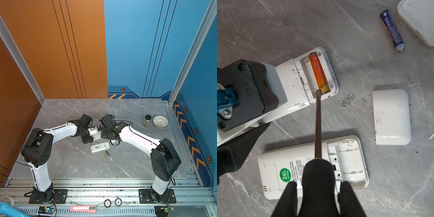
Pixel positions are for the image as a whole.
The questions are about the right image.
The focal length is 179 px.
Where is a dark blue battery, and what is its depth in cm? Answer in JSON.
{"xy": [392, 29], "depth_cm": 18.4}
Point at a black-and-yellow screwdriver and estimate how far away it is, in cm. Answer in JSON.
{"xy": [318, 127], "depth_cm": 14.0}
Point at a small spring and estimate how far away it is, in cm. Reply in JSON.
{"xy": [347, 99], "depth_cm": 20.6}
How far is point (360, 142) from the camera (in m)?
0.201
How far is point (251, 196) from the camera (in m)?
0.245
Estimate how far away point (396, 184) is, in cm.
18.9
